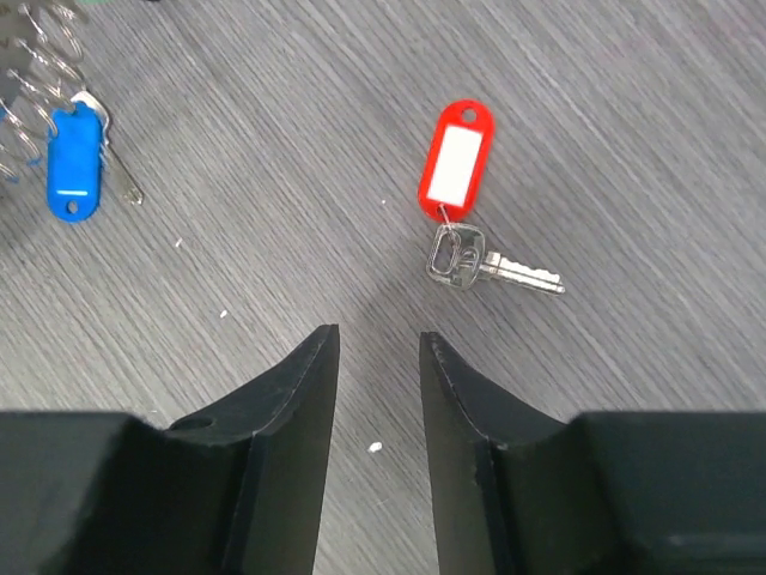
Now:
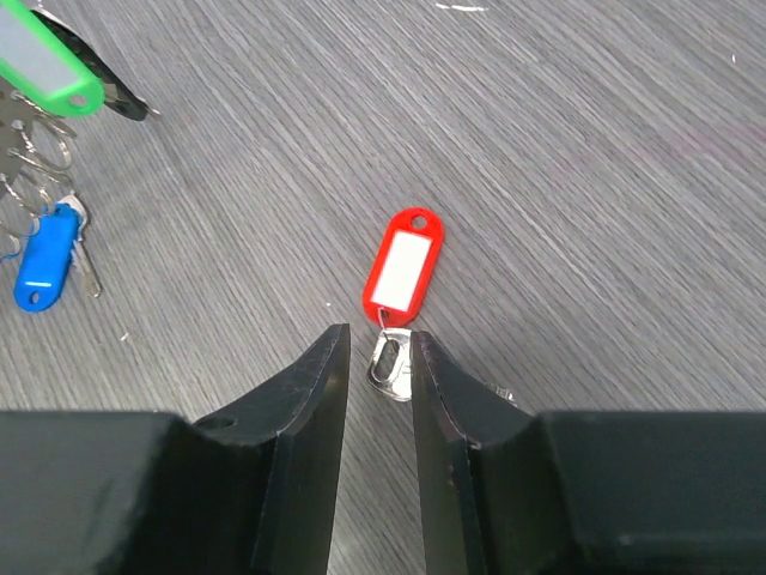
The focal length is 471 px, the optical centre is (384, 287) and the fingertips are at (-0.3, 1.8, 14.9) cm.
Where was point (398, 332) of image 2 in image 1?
[454, 228]
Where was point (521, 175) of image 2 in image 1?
[569, 62]
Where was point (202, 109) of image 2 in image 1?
out of view
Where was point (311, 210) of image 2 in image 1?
[356, 103]
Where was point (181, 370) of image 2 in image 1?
[243, 272]
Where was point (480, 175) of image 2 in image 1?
[528, 63]
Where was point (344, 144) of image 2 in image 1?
[383, 27]
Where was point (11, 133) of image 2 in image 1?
[18, 20]
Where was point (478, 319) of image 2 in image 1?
[528, 211]
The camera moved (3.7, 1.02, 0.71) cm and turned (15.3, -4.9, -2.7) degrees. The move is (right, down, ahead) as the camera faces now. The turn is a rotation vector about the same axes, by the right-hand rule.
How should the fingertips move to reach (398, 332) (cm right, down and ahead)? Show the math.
In image 1: (454, 228)
Lens distortion: small
With the camera's turn undone = (454, 228) rotated by (-15.3, 4.9, 2.7) degrees = (496, 359)
Parallax in x = 496 - 398 = 98 px
Pixels from centre = 496 - 384 = 112 px
Depth = (focal length * move right - pixels from centre * move ahead) / parallax = (471 * 3.7 - 112 * 0.71) / 98 = (1742.7 - 79.52) / 98 = 1663.18 / 98 = 17.0 cm
Right of the camera = (x - centre x) * depth / focal length = (398 - 384) * 17.0 / 471 = 0.5 cm
Down from the camera = (y - centre y) * depth / focal length = (332 - 287) * 17.0 / 471 = 1.6 cm
Offset = (right, down, depth) - fingertips = (0.5, 1.6, 17.0) - (-0.3, 1.8, 14.9) = (0.8, -0.2, 2.1) cm
Would the fingertips close on that exact spot? maybe
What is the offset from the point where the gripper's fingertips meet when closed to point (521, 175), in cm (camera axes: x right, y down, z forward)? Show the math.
In image 1: (569, 62)
Lens distortion: small
With the camera's turn undone = (569, 62) rotated by (-15.3, 4.9, 2.7) degrees = (607, 206)
Parallax in x = 607 - 521 = 86 px
Pixels from centre = 607 - 384 = 223 px
Depth = (focal length * move right - pixels from centre * move ahead) / parallax = (471 * 3.7 - 223 * 0.71) / 86 = (1742.7 - 158.33) / 86 = 1584.37 / 86 = 18.4 cm
Right of the camera = (x - centre x) * depth / focal length = (521 - 384) * 18.4 / 471 = 5.4 cm
Down from the camera = (y - centre y) * depth / focal length = (175 - 287) * 18.4 / 471 = -4.4 cm
Offset = (right, down, depth) - fingertips = (5.4, -4.4, 18.4) - (-0.3, 1.8, 14.9) = (5.7, -6.2, 3.5) cm
Would the fingertips close on that exact spot? no
